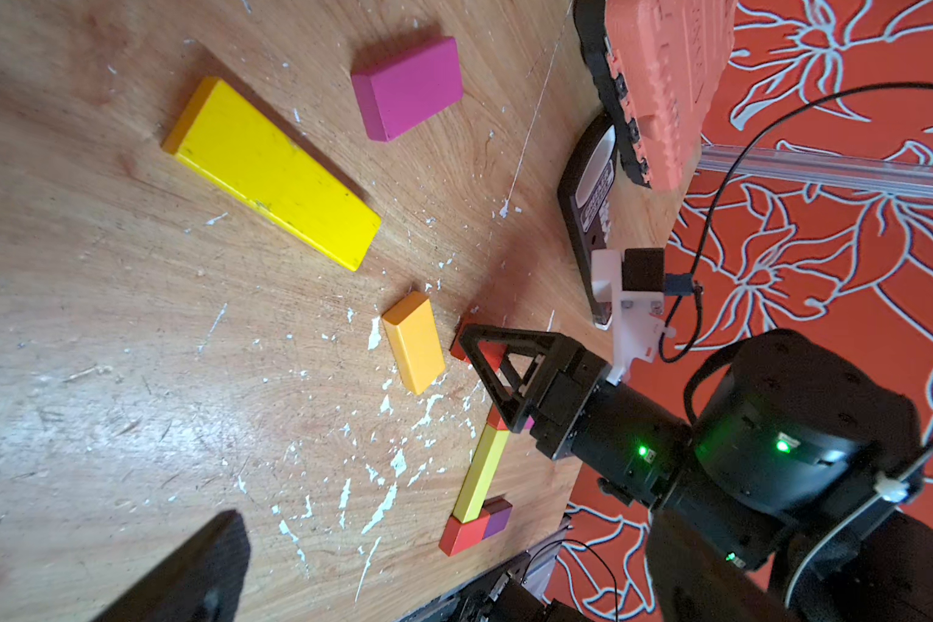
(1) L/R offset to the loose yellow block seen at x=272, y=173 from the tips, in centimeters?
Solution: Close to 6.8 centimeters to the left.
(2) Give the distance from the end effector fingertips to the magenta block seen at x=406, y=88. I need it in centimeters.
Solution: 17.8 centimeters.
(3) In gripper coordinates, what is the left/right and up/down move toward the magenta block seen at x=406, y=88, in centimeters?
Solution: It's 1.8 centimeters to the left and 8.4 centimeters up in the gripper's frame.
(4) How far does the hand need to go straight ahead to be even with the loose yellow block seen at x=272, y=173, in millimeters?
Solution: 102 millimeters ahead.
